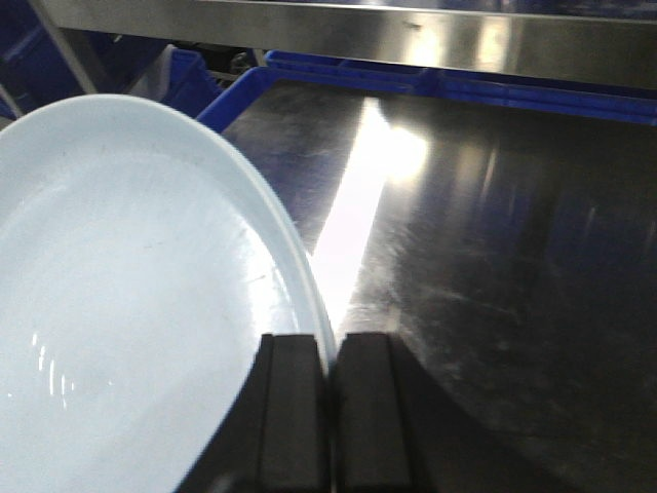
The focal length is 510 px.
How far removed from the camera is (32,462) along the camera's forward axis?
0.164 meters

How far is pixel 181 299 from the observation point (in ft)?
0.547

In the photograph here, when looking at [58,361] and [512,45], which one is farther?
[512,45]

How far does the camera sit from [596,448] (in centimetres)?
28.6

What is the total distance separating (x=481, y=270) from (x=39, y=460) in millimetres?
307

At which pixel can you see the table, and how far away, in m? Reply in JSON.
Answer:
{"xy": [493, 256], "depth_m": 0.392}

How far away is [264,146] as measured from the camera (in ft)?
1.797

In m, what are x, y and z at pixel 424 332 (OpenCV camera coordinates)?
(0.068, 0.072, 0.358)

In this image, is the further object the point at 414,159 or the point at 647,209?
the point at 414,159

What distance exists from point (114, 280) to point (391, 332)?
0.227m

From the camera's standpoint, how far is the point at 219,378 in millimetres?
152

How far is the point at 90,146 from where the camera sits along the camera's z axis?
18.2 centimetres

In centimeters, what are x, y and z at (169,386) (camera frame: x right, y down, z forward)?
(-4.9, 4.9, 15.9)

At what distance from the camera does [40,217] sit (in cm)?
19.7

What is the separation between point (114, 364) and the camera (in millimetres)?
172

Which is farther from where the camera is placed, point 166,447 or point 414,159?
point 414,159

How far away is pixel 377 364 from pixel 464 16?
42.9 cm

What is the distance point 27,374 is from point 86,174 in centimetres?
7.4
